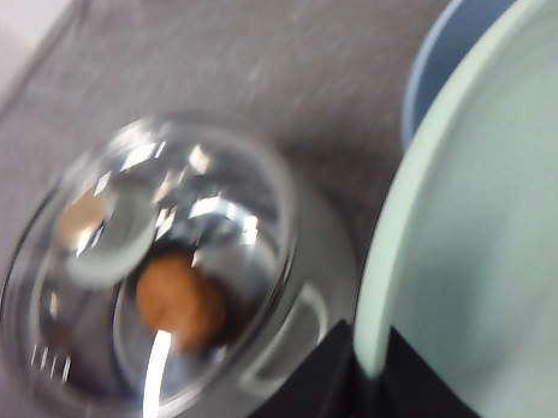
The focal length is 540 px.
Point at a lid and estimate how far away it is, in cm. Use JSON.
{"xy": [173, 214], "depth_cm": 46.2}
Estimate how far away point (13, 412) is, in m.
0.533
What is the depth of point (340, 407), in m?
0.086
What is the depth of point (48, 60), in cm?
80.7
